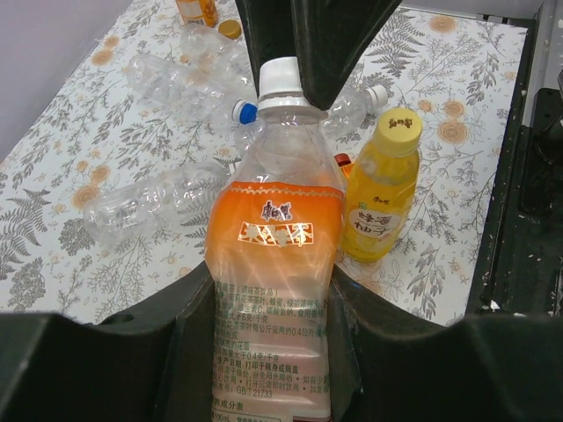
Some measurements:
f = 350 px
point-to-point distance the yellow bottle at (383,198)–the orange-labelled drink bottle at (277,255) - 19.5 centimetres.
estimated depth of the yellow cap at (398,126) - 22.9 centimetres.
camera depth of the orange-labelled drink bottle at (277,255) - 10.4 centimetres.
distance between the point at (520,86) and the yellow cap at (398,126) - 39.9 centimetres.
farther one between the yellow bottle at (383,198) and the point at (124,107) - The point at (124,107).
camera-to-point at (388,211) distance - 29.2 centimetres.
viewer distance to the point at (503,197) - 42.8 centimetres.
